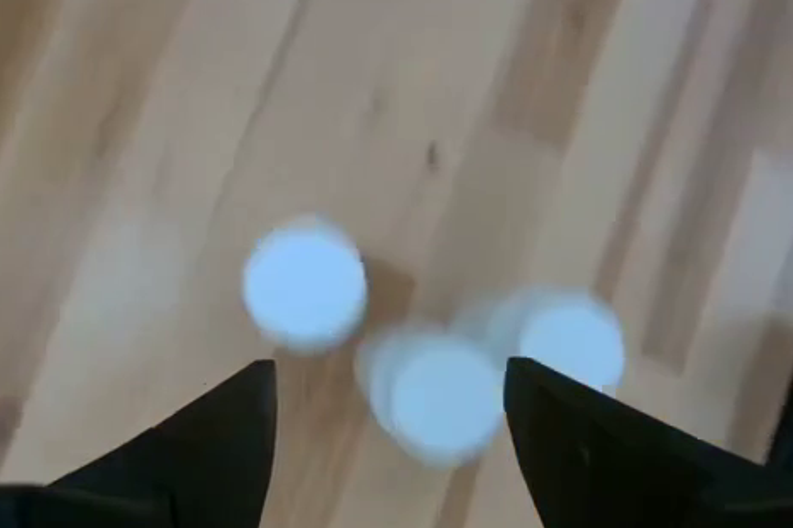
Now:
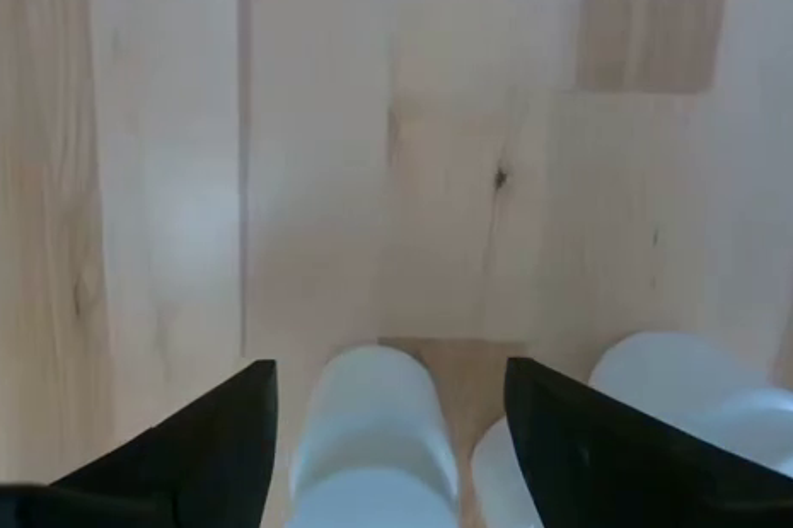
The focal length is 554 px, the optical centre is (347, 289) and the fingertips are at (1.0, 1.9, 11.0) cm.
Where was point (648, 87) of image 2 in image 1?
[534, 134]
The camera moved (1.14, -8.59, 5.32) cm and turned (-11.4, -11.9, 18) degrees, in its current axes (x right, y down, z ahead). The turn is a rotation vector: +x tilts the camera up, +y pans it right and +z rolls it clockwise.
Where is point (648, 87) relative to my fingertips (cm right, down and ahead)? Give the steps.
In image 1: (534, 134)
Lens distortion: small
Corrected for the turn = (534, 134) rotated by (11.4, 11.9, -18) degrees = (608, -97)
Disparity in y = -97 - 87 = -184 px
Pixels from centre = -97 - 289 = -386 px
Depth = (focal length × move down - pixels from centre × move ahead) / disparity = (554 × (-8.59) - (-386) × 5.32) / (-184) = (-4758.86 - (-2053.52)) / (-184) = -2705.34 / (-184) = 14.7 cm
Right of the camera = (x - centre x) × depth / focal length = (648 - 347) × 14.7 / 554 = 8.0 cm
Down from the camera = (y - centre y) × depth / focal length = (87 - 289) × 14.7 / 554 = -5.4 cm
From the fingertips = (right, down, depth) - fingertips = (8.0, -5.4, 14.7) - (1.0, 1.9, 11.0) = (7.0, -7.3, 3.7) cm
Between the fingers? no
